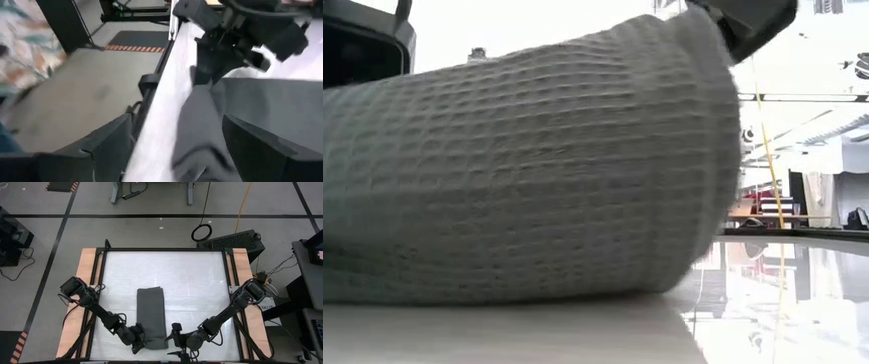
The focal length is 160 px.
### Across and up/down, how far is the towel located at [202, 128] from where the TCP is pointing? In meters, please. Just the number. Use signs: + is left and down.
(-0.047, 0.075)

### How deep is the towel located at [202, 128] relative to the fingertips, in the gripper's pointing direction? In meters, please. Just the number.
0.105

